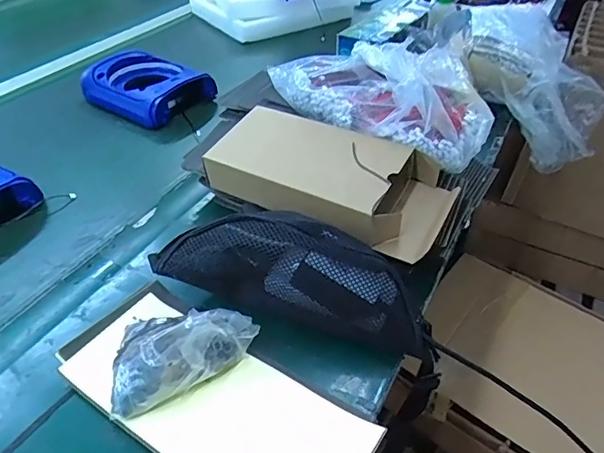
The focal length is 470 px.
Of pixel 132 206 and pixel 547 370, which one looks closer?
pixel 132 206

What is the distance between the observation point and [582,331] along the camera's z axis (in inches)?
37.22

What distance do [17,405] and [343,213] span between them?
373mm

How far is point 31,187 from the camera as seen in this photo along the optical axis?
2.145 feet

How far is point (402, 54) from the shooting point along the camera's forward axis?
21.44 inches

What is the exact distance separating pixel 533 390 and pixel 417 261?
69.1cm

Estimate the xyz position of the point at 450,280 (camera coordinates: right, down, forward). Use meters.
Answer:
(0.347, 0.128, 1.105)

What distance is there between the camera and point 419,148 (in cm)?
56.0

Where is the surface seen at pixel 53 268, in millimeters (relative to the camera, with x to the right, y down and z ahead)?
(-308, 52, 585)

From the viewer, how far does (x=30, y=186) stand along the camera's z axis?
65.2cm

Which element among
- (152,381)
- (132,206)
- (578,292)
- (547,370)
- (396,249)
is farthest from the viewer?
(578,292)

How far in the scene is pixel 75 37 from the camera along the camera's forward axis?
53.00 inches

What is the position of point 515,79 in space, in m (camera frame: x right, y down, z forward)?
(0.326, -0.224, 0.720)

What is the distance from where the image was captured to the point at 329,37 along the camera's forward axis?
1.058 meters

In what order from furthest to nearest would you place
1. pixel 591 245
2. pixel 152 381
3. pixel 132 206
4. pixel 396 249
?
pixel 591 245, pixel 132 206, pixel 396 249, pixel 152 381

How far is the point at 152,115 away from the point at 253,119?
0.897 ft

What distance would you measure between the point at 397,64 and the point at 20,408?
1.752 ft

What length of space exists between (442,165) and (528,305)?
59.8 cm

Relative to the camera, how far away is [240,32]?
1.055m

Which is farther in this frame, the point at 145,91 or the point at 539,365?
the point at 539,365

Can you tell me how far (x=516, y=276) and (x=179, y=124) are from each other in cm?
77.9

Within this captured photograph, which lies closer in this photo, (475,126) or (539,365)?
(475,126)

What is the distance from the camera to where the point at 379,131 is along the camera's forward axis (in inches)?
22.81
